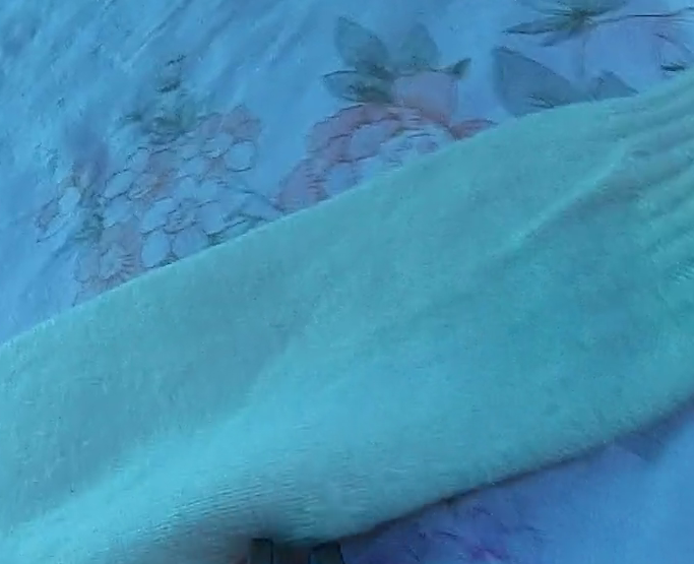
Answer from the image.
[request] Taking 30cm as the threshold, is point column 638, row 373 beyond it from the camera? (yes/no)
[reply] no
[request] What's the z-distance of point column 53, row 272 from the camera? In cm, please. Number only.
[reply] 25.3
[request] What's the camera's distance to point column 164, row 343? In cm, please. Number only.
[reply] 21.4
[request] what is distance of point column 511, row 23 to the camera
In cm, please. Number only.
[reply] 23.0
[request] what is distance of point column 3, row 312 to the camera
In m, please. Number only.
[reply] 0.254
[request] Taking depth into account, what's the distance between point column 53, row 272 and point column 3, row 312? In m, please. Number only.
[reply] 0.025
